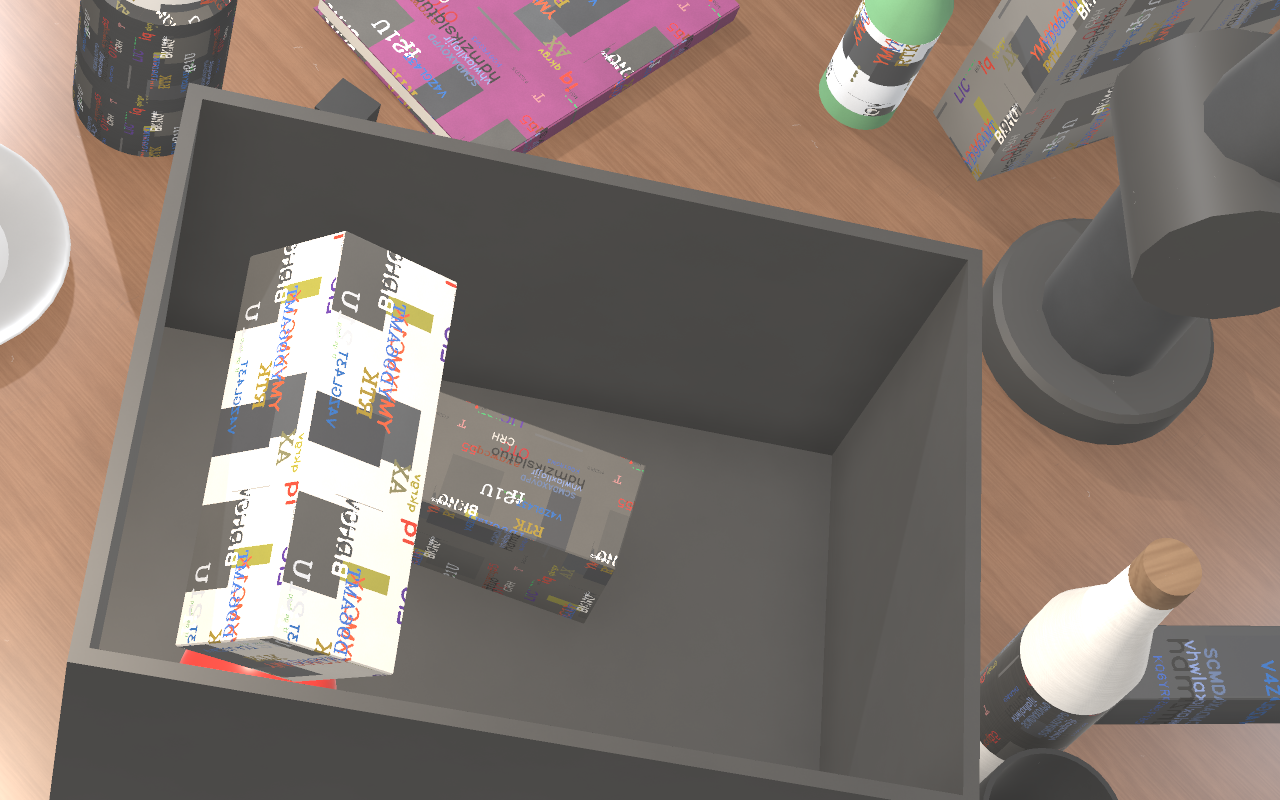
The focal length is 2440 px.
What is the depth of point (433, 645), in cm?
128.9
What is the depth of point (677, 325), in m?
1.30
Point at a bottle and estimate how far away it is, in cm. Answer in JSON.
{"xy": [1080, 655], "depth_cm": 120.5}
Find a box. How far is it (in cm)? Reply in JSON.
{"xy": [522, 509], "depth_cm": 125.9}
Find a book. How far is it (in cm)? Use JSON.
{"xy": [516, 57], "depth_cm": 147.2}
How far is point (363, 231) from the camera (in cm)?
124.3
